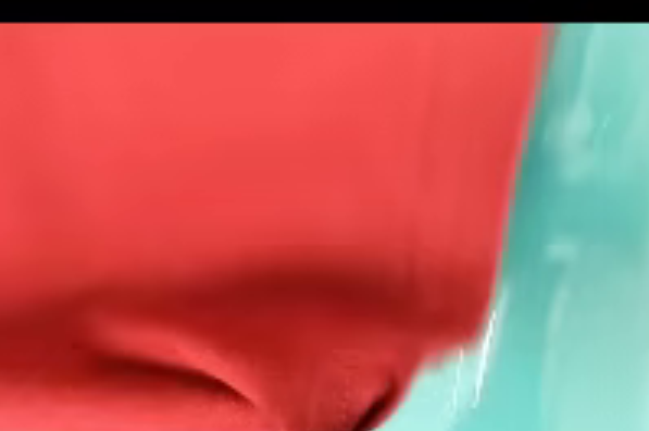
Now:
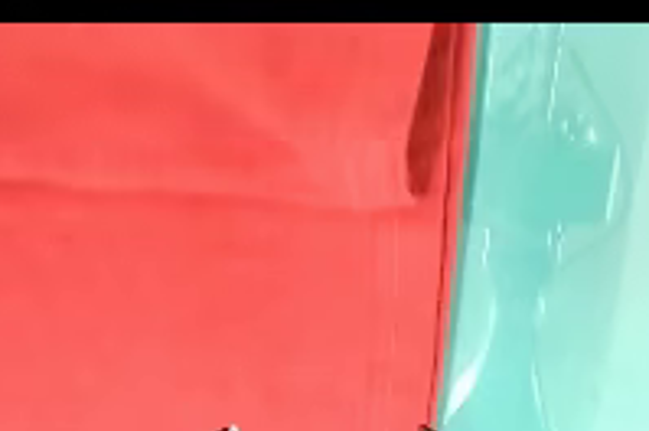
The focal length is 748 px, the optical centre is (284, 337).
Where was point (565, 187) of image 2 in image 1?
out of view
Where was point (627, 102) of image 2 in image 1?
out of view
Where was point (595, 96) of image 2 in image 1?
out of view
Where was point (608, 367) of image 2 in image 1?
out of view
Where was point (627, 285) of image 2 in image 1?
out of view
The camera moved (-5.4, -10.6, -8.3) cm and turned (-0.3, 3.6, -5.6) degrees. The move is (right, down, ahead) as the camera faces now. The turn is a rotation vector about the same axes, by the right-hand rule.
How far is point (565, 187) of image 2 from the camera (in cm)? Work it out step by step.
In image 1: out of view, so can't triangulate
Depth: about 25.4 cm
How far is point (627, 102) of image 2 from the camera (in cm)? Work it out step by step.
In image 1: out of view, so can't triangulate
Depth: about 24.1 cm
